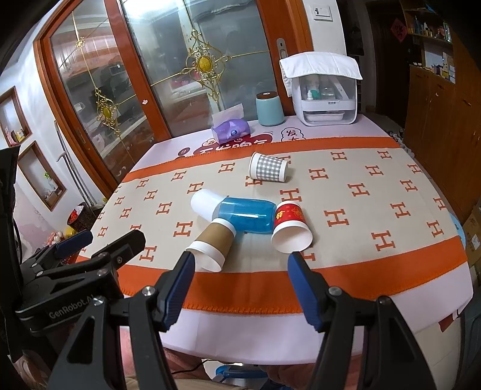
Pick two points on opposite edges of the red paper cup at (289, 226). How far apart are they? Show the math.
Real span ≈ 6.0 cm
Opposite edges: (272, 235), (305, 220)
Span in pixels = sqrt((305 - 272)^2 + (235 - 220)^2) = 36 px
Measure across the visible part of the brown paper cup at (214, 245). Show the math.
Real span ≈ 6.1 cm
Opposite edges: (196, 238), (228, 251)
Span in pixels = sqrt((228 - 196)^2 + (251 - 238)^2) = 35 px
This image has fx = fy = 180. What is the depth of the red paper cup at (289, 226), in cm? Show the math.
Distance = focal length * real span / span in pixels = 180 * 6.0 / 36 = 30.0 cm
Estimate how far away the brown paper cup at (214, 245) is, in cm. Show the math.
Distance = focal length * real span / span in pixels = 180 * 6.1 / 35 = 31.4 cm
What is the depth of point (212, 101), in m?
0.785
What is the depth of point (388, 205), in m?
0.323
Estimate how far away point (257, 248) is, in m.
0.344
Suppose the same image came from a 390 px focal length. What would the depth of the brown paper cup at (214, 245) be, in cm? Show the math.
Distance = focal length * real span / span in pixels = 390 * 6.1 / 35 = 68.0 cm
